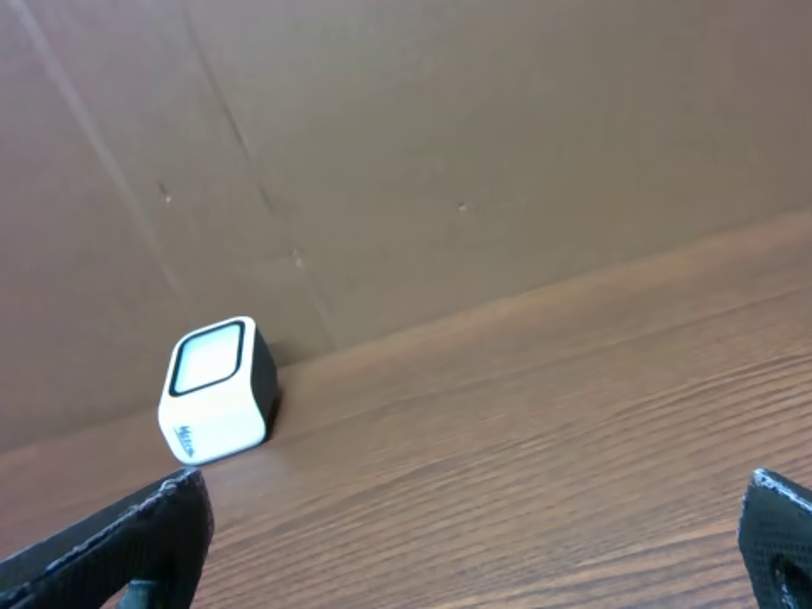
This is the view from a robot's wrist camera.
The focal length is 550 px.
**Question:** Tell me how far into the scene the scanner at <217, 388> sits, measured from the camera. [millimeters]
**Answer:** approx. 498 mm

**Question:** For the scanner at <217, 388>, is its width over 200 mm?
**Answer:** no

